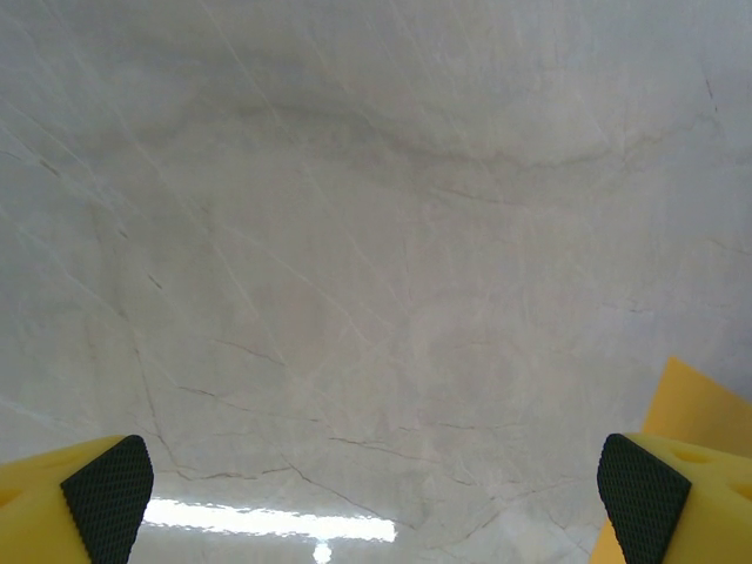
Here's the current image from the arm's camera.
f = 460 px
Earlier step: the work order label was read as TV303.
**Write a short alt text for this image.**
Yellow gripper fingers over a marble-look surface with an orange-yellow item at the corner.

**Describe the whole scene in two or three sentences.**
A glossy grey-beige marble-look surface with pale and brown veins fills most of the view, with a bright strip of light reflected near the bottom. Two yellow gripper fingers with dark textured pads reach in from the lower left and lower right corners. A flat orange-yellow item with a straight edge is partly visible at the lower right, behind the right finger.

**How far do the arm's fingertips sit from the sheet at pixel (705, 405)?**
Close to 24.4 cm.

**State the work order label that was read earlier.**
TV303

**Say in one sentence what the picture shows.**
The picture shows a veined, marble-look surface seen between two yellow gripper fingers with dark pads, with part of a flat orange-yellow item at the lower right.

